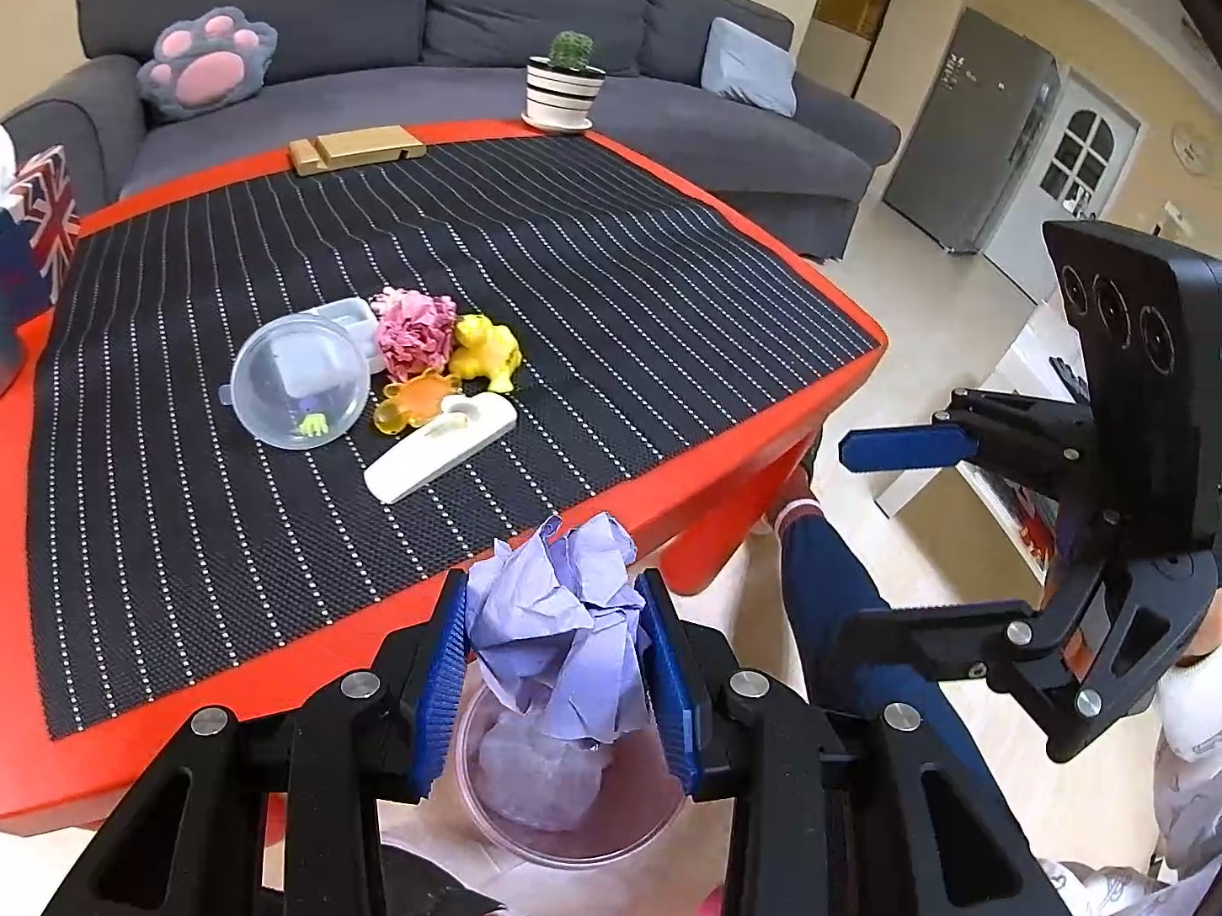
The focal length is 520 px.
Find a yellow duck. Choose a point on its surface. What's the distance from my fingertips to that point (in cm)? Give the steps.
Where the fingertips would meet: at (552, 595), depth ~ 13.1 cm
Yellow duck: at (489, 351), depth ~ 24.1 cm
Forward = object depth - fingertip depth = 24.1 - 13.1 = 11.0 cm
Right of the fingertips ~ -3.0 cm
Down from the fingertips ~ -8.6 cm
Total distance = sqrt(forward**2 + right**2 + down**2) = sqrt(11.0**2 + (-3.0)**2 + (-8.6)**2) = 14.3 cm
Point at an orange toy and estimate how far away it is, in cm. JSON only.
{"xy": [414, 401], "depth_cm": 22.7}
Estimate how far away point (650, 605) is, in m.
0.103
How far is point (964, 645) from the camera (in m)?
0.091
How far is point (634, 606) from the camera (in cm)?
10.2
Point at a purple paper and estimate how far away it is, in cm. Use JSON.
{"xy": [555, 609], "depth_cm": 9.3}
